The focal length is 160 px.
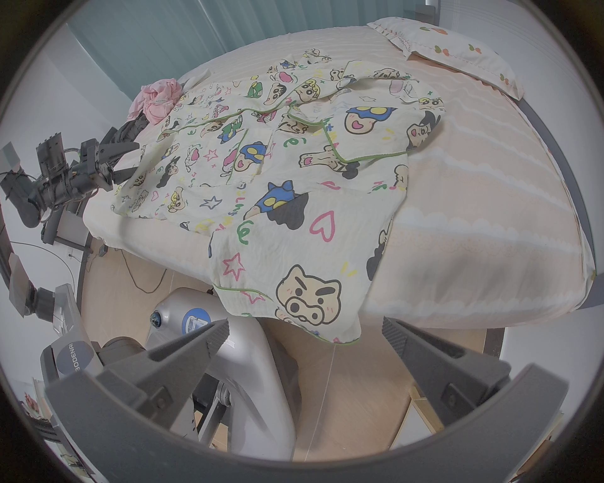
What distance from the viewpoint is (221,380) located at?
0.280 meters

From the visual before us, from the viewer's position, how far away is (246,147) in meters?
0.177

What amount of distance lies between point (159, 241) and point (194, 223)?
0.099 meters

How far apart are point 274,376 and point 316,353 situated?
0.764 ft

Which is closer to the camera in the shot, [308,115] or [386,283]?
[386,283]

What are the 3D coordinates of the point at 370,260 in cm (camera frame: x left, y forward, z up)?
(-4.8, 10.7, -1.3)

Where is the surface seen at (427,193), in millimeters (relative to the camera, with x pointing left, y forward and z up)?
(-115, 123, 44)

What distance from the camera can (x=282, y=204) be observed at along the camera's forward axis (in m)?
0.130

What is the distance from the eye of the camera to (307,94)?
18.5 centimetres

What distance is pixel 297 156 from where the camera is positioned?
14.5 centimetres

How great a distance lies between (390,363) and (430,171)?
57.0 cm

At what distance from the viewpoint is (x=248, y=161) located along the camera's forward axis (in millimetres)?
168

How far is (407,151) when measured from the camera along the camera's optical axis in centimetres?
12.9

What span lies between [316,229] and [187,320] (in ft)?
1.311

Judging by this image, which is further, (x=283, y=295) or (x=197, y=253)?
(x=197, y=253)

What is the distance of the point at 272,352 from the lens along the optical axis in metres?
0.310

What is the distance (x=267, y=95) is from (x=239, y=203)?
0.229 meters

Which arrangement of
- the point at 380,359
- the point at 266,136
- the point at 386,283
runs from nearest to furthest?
the point at 386,283, the point at 266,136, the point at 380,359

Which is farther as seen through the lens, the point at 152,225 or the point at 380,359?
the point at 380,359

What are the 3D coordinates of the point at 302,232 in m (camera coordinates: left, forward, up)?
(-0.001, 0.122, 0.007)

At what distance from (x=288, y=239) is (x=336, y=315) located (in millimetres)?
66

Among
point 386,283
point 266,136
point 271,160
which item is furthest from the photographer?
point 266,136

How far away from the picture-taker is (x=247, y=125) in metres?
0.192
